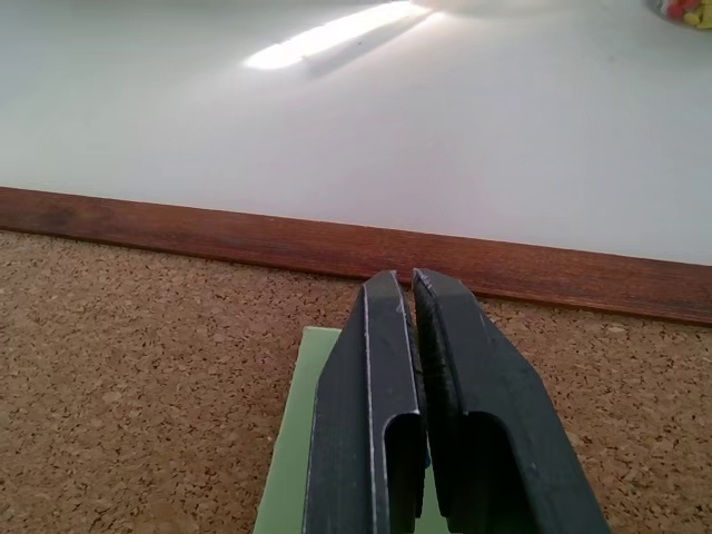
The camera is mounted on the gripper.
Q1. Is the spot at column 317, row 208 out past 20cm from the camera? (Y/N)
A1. N

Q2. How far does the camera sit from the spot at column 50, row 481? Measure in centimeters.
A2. It's 10.7cm away.

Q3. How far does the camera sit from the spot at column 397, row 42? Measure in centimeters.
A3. Looks like 21.7cm.

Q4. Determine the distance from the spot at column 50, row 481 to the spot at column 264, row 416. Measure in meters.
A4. About 0.054m, straight-line.

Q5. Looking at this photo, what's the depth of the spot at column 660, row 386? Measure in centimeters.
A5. The depth is 10.6cm.

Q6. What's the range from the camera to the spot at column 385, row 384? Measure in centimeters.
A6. 6.3cm from the camera.

